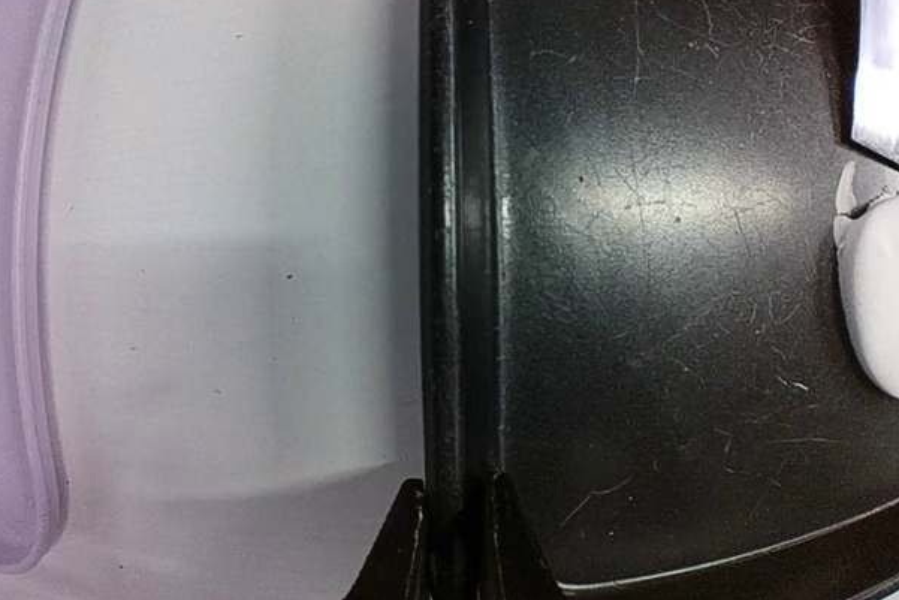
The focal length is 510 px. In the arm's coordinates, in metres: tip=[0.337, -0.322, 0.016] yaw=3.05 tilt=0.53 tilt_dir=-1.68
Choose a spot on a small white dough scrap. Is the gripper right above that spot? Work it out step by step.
Small white dough scrap: pixel (893, 249)
Where the gripper would land: (453, 500)
Error right in the image ≈ 0.124 m
Error up in the image ≈ 0.051 m
Image right, in the arm's axes = (cos(yaw), sin(yaw)) = (cos(3.05), sin(3.05)) = (-0.996, 0.091)
Image up, in the arm's axes = (-sin(yaw), cos(yaw)) = (-0.091, -0.996)
Move = error right · image right + error up · image up = 0.124 · (-0.996, 0.091) + 0.051 · (-0.091, -0.996) = (-0.128, -0.040) m
New position = tip + move = (0.337, -0.322) + (-0.128, -0.040) = (0.209, -0.362) m
Length of the move = √((-0.128)² + (-0.040)²) = 0.134 m
Lined up (within 0.02 m)? 0.134 ≥ 0.02, so no
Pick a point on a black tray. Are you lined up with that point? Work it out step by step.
Black tray: pixel (640, 47)
Where the gripper would land: (453, 500)
Error right in the image ≈ 0.045 m
Error up in the image ≈ 0.100 m
Image right, in the arm's axes = (cos(yaw), sin(yaw)) = (cos(3.05), sin(3.05)) = (-0.996, 0.091)
Image up, in the arm's axes = (-sin(yaw), cos(yaw)) = (-0.091, -0.996)
Move = error right · image right + error up · image up = 0.045 · (-0.996, 0.091) + 0.100 · (-0.091, -0.996) = (-0.054, -0.096) m
New position = tip + move = (0.337, -0.322) + (-0.054, -0.096) = (0.283, -0.418) m
Length of the move = √((-0.054)² + (-0.096)²) = 0.110 m
Lined up (within 0.02 m)? 0.110 ≥ 0.02, so no
